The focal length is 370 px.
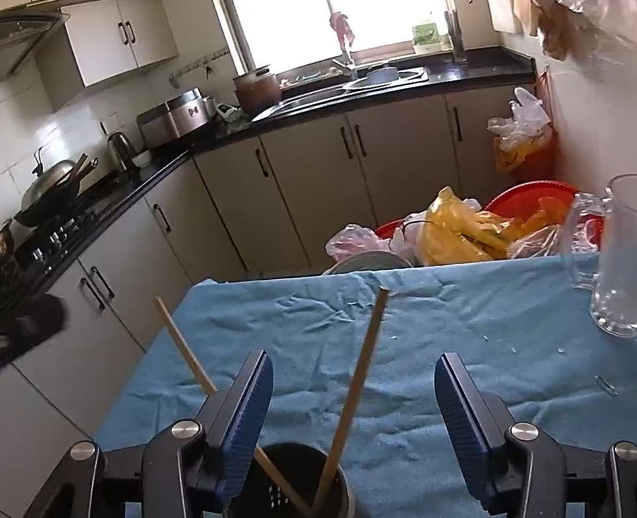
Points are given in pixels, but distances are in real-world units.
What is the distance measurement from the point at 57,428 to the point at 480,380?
1106 millimetres

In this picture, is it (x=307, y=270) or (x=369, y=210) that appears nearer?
(x=369, y=210)

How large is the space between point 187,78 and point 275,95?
0.627 meters

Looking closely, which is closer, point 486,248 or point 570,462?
point 570,462

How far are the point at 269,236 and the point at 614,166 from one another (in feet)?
4.702

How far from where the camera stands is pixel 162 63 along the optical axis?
179.0cm

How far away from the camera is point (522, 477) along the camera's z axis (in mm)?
56

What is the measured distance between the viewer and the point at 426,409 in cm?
30.7

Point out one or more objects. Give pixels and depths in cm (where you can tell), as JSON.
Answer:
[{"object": "glass mug", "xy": [633, 253]}, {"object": "dark round utensil holder", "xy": [289, 505], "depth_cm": 20.1}]

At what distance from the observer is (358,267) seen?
0.851 m

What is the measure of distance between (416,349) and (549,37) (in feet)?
2.627

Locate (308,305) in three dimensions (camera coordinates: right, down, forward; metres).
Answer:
(-0.014, 0.062, 0.484)

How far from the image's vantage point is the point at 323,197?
4.966 feet

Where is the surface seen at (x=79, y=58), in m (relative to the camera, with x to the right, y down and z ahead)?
(-1.046, -0.850, 1.143)

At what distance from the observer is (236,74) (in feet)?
5.884

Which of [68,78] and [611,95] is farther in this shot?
[68,78]

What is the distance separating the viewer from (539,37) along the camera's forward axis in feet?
2.136

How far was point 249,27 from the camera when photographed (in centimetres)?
171.5
